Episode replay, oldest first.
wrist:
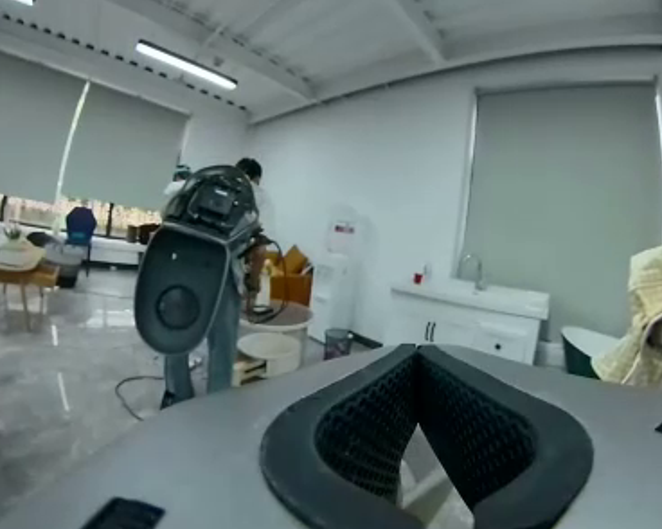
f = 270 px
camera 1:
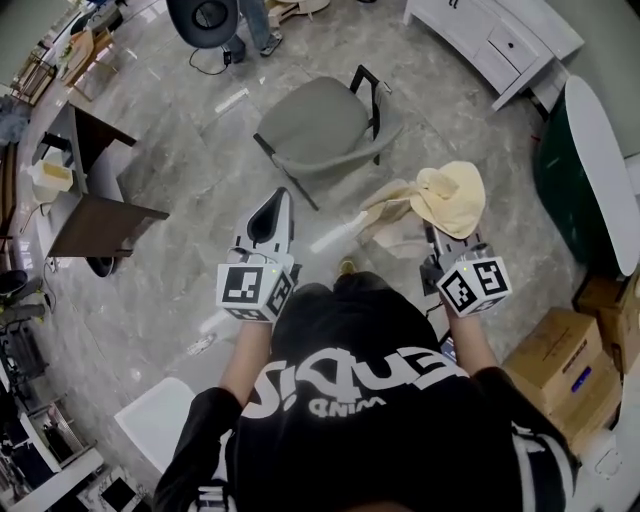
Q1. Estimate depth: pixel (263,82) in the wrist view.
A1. Around 3.30 m

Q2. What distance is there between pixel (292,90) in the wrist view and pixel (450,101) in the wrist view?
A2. Around 2.00 m

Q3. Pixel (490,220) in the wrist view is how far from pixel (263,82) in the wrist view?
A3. Around 3.44 m

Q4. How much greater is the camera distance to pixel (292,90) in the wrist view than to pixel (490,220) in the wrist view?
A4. Around 1.15 m

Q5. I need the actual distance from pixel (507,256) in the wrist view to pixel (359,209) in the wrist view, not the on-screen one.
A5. Around 1.51 m

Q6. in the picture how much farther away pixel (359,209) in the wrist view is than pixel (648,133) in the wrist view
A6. Around 1.80 m

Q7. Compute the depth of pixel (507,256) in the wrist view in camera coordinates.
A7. Around 1.77 m

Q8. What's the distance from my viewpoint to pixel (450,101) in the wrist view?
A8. Around 1.98 m

